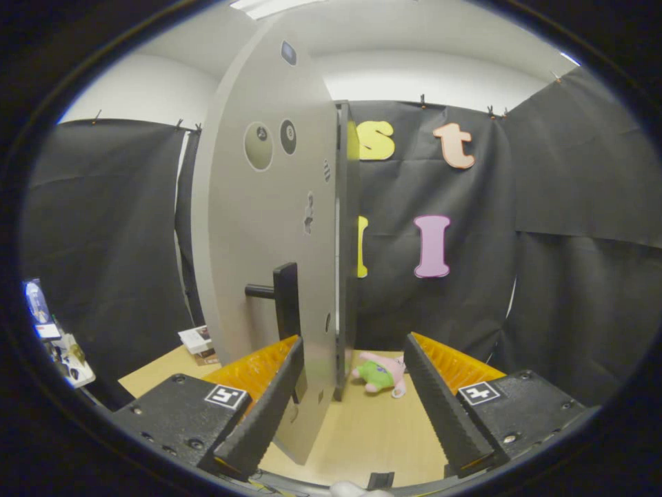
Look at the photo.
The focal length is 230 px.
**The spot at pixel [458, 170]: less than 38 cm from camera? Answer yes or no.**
No

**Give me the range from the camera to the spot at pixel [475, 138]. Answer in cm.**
Roughly 78.2 cm

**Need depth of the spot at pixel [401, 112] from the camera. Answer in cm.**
Roughly 85.0 cm

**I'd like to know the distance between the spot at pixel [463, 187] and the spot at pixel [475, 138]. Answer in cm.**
Roughly 31.5 cm

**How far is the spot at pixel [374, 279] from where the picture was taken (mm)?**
Roughly 967 mm

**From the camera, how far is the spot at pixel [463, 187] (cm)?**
Roughly 83.3 cm

